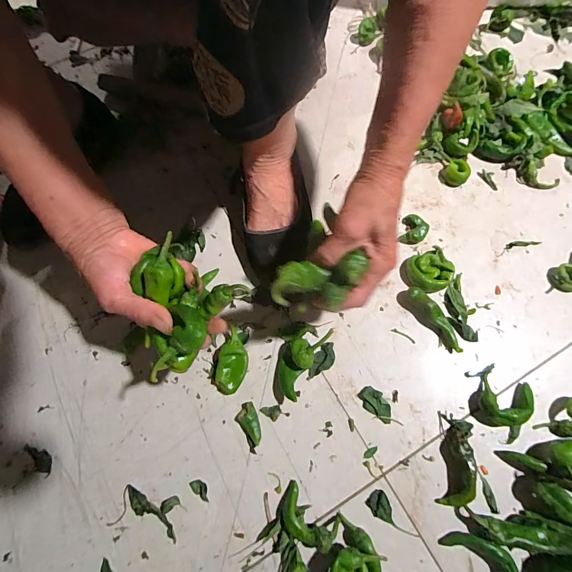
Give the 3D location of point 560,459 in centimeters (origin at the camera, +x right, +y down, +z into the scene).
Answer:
(27.0, 17.1, 32.5)

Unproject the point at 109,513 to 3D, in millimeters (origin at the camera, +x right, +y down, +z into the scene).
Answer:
(-188, 243, 352)

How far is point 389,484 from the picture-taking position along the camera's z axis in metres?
0.351

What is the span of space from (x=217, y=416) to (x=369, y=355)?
0.191m

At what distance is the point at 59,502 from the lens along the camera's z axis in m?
0.355

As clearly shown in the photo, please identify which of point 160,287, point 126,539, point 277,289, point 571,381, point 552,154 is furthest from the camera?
point 552,154

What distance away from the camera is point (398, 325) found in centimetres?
40.7

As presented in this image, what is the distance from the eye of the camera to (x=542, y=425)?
1.205 ft

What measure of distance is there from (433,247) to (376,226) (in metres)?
0.191

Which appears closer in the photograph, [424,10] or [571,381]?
[424,10]

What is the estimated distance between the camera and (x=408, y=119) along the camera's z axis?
11.22 inches

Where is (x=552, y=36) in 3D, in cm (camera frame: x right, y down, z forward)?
(46.1, -43.2, 57.3)

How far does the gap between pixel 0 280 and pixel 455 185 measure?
64.1 centimetres

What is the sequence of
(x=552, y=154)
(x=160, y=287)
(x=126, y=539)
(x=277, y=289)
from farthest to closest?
1. (x=552, y=154)
2. (x=126, y=539)
3. (x=160, y=287)
4. (x=277, y=289)

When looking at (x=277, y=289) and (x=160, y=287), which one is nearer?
(x=277, y=289)

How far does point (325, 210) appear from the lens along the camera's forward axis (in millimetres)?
341

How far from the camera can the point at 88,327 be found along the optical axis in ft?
1.378

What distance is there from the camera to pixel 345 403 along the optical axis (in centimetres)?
37.9

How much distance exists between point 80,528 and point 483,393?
0.458m

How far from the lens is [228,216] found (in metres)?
0.465

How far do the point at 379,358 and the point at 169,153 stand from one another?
1.395 feet

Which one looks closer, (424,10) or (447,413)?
(424,10)

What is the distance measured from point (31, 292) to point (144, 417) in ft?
0.734
